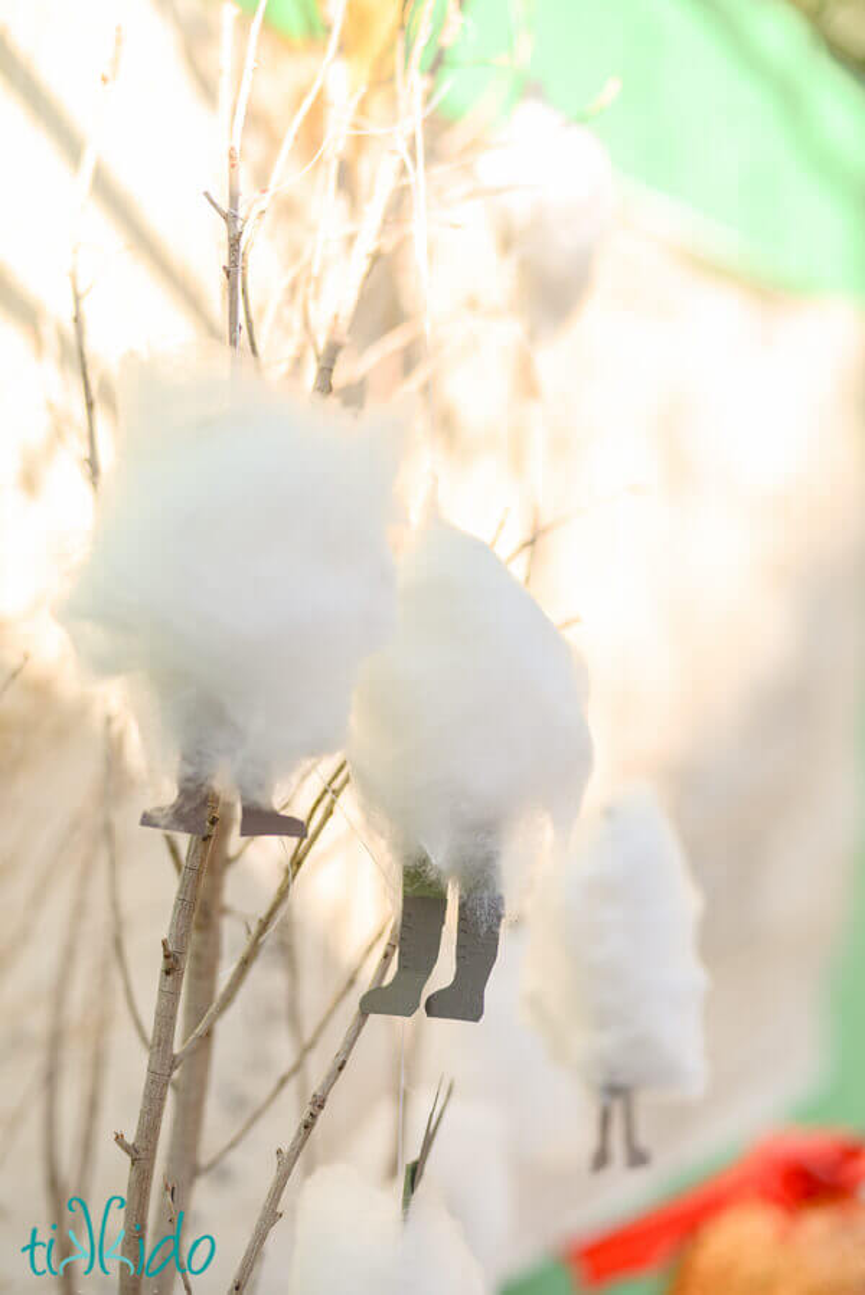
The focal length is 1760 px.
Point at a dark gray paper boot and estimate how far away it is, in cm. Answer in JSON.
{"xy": [411, 952], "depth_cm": 82.8}
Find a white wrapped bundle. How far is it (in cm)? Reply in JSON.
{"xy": [240, 566], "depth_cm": 72.2}
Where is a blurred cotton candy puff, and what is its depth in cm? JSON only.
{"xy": [462, 749], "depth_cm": 78.7}
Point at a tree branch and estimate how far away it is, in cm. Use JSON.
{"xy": [258, 929], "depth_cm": 86.5}
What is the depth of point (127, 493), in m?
0.740
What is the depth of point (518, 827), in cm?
82.1
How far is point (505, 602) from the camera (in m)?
0.802
